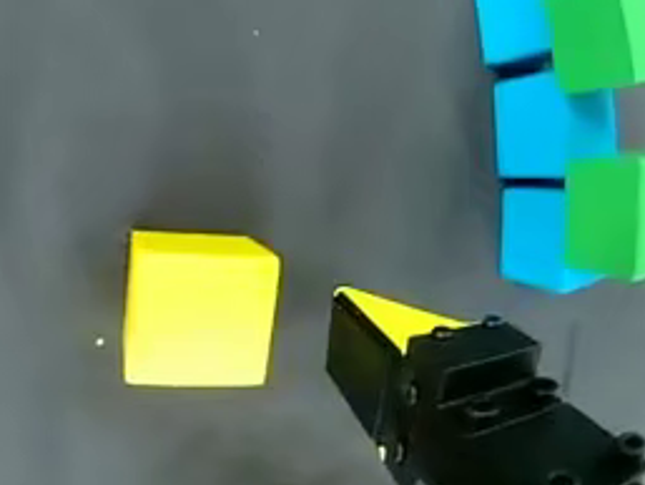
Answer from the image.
nearer the camera, the yellow cube near (199, 307) or pixel (322, 350): the yellow cube near (199, 307)
depth reading for pixel (191, 255): 10.4 cm
camera range to pixel (212, 297): 10.6 cm
viewer distance to pixel (126, 204): 12.5 cm
